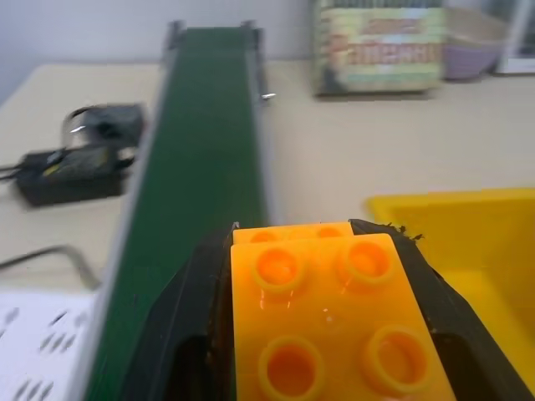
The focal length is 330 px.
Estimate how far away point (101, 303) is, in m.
0.161
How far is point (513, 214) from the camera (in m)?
0.207
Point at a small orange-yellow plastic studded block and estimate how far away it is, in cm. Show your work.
Location: (329, 326)
Endpoints: (234, 324), (421, 317)
Span in pixels = sqrt((421 - 234)^2 + (324 - 317)^2) = 187 px
True span ≈ 3.5 cm
Depth = focal length * true span / span in pixels = 330 * 3.5 / 187 = 6.2 cm
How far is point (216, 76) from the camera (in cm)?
35.5
